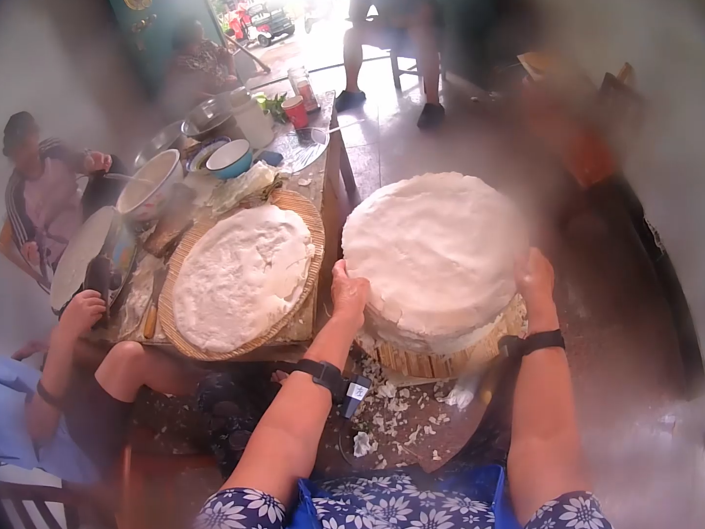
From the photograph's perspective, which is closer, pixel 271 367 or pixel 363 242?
pixel 271 367

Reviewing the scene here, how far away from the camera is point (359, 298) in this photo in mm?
472

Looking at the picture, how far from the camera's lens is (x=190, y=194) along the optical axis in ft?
2.629

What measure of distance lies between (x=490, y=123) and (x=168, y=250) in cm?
169.9

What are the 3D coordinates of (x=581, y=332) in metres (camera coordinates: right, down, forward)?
(0.749, 0.233, 0.761)

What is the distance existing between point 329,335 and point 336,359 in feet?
0.129

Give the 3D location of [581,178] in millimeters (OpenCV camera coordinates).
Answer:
(813, -305, 809)

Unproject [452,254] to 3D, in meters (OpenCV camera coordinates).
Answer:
(0.182, -0.019, 0.529)

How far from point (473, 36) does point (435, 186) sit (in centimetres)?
200.3

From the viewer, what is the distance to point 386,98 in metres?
1.765

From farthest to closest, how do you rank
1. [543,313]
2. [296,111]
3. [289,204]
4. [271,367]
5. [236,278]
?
1. [296,111]
2. [289,204]
3. [236,278]
4. [271,367]
5. [543,313]

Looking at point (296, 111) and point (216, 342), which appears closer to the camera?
point (216, 342)

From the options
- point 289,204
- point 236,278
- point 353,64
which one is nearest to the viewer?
point 236,278

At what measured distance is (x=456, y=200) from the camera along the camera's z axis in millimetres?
585

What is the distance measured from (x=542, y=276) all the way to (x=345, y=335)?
32.0 cm

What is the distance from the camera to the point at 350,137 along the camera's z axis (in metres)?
1.579

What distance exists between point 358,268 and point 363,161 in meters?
1.001

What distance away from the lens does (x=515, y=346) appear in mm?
380

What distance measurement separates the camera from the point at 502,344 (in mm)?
409

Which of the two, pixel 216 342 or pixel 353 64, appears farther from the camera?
pixel 353 64

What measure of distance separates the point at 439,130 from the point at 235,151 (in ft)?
3.826

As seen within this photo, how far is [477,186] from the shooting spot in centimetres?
60.0

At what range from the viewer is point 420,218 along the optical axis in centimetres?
58.3
